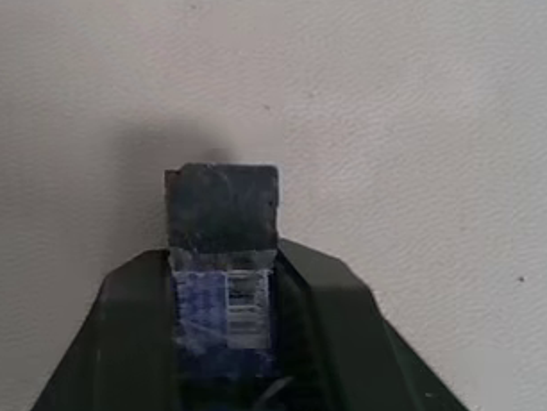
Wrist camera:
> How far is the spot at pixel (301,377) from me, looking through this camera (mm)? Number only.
76
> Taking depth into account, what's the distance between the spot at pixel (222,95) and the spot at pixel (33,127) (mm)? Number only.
29
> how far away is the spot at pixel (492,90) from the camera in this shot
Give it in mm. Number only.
117
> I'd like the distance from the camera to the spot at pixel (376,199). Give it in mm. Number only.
112
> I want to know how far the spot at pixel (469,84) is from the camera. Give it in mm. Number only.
116
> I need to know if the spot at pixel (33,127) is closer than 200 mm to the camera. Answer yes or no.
yes
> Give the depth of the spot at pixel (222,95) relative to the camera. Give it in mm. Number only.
108
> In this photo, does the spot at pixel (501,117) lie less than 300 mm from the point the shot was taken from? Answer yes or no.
yes
